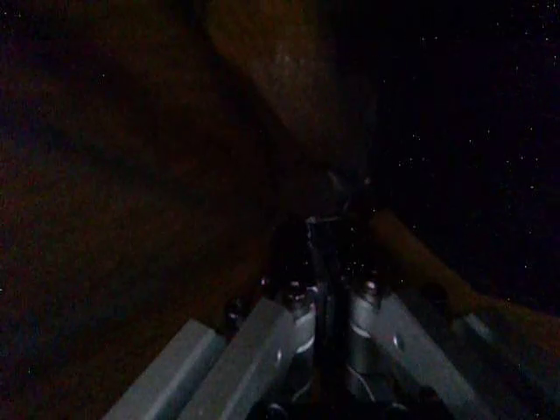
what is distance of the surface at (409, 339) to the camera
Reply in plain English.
Around 75 millimeters.
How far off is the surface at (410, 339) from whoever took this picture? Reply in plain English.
The depth is 74 millimeters.
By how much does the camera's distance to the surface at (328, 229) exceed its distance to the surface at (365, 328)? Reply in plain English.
The gap is 29 millimeters.
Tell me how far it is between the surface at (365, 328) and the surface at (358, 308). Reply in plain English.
About 6 millimeters apart.
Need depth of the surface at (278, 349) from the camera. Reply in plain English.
Approximately 77 millimeters.
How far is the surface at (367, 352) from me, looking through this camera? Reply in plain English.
91 millimeters.
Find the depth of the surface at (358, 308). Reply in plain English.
Close to 88 millimeters.
